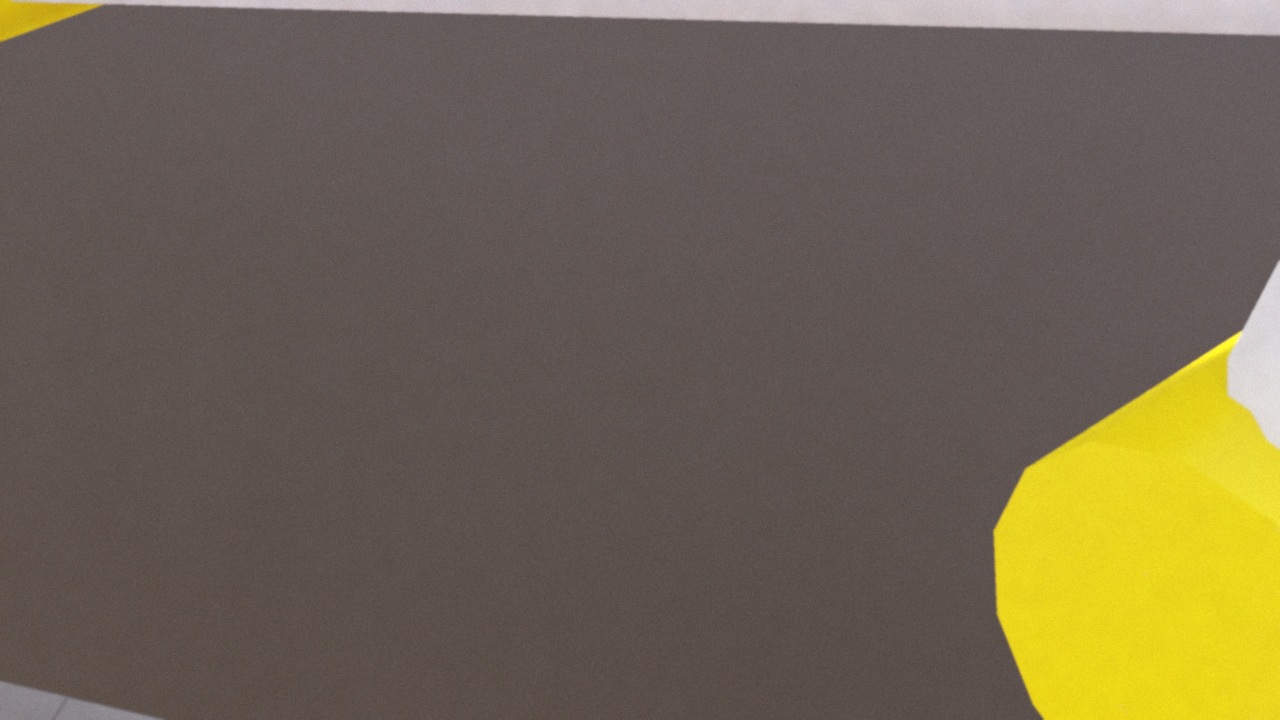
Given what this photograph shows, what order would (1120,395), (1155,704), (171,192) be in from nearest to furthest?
(1155,704) < (1120,395) < (171,192)

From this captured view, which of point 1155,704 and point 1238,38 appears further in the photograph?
point 1238,38

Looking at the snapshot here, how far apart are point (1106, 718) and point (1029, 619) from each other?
0.055ft

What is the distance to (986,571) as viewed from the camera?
0.744 meters

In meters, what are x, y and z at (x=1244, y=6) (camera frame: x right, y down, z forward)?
(0.064, -0.037, 0.235)

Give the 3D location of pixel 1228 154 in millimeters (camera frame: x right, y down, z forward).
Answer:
(164, -57, 623)

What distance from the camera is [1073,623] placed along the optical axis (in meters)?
0.300

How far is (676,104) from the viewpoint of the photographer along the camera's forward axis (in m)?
0.662

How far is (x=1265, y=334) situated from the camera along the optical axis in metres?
0.275

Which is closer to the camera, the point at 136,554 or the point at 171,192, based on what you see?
the point at 171,192

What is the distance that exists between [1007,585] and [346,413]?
49.5 centimetres

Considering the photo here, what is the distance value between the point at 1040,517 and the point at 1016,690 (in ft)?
1.617

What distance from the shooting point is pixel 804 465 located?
736 millimetres

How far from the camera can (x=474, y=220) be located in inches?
27.95

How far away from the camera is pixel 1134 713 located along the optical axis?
298mm

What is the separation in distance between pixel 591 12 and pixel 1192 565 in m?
0.103

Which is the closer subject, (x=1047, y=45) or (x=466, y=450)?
(x=1047, y=45)

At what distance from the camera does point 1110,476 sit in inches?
11.12

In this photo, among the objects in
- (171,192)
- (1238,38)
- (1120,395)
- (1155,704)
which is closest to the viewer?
(1155,704)

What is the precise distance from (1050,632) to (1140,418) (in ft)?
0.120

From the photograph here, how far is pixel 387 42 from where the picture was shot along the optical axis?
676 millimetres

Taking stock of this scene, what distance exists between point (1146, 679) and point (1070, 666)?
14 millimetres

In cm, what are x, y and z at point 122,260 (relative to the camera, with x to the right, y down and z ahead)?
(-17.7, -3.4, 76.2)
